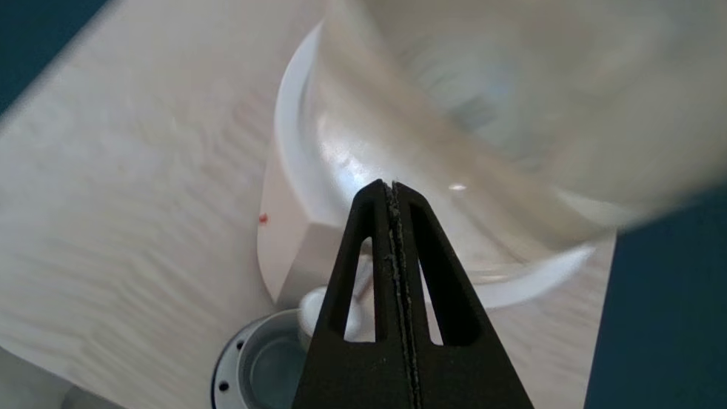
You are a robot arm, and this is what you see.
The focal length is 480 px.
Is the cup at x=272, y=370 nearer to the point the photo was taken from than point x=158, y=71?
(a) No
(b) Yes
b

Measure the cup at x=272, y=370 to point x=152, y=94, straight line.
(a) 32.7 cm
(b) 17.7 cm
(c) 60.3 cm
a

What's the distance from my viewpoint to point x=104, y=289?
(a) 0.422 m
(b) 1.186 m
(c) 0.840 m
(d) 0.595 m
a

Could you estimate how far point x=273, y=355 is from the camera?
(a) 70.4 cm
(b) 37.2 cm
b

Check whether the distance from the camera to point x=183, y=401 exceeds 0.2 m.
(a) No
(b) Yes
b

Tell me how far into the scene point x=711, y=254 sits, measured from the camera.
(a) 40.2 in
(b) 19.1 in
a

